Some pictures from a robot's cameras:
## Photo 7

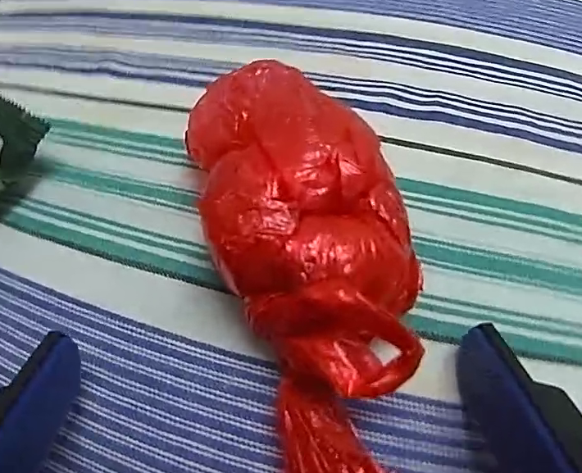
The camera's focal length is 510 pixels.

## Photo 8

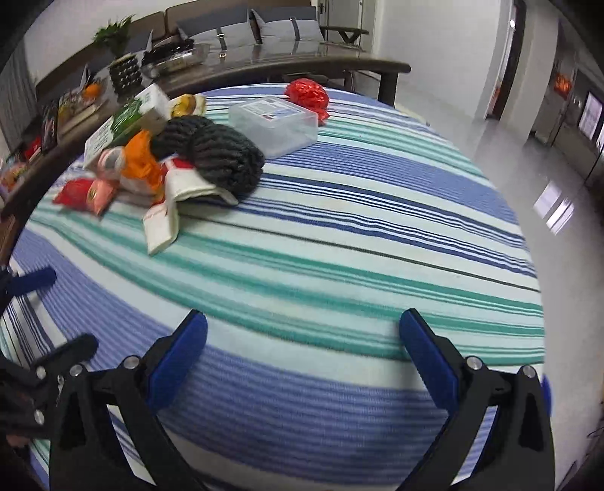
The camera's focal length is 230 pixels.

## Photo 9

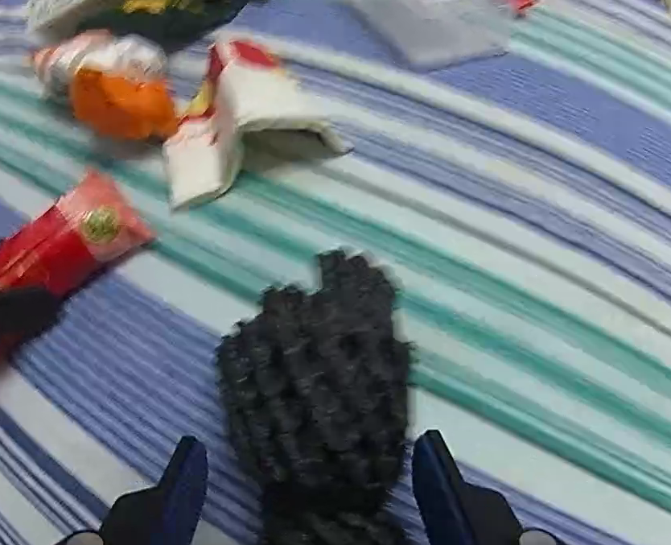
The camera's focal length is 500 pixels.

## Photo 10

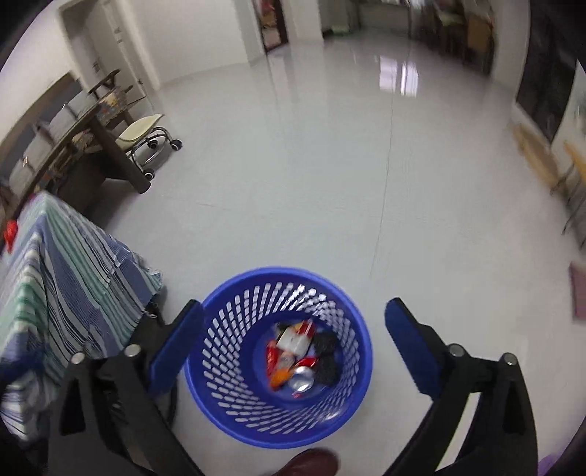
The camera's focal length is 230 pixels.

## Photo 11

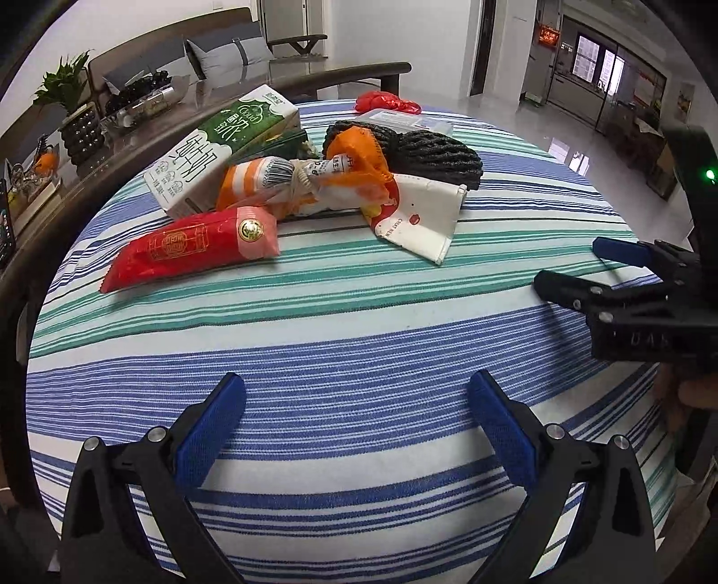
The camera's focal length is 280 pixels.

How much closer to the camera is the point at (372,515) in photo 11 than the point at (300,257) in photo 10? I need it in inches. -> 13.8
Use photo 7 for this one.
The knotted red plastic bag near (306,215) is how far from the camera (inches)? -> 4.2
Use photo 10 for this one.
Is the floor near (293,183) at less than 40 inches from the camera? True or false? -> true
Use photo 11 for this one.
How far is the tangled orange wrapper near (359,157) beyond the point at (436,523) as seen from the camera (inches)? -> 2.3
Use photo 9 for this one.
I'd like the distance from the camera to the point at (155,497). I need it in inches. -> 3.3
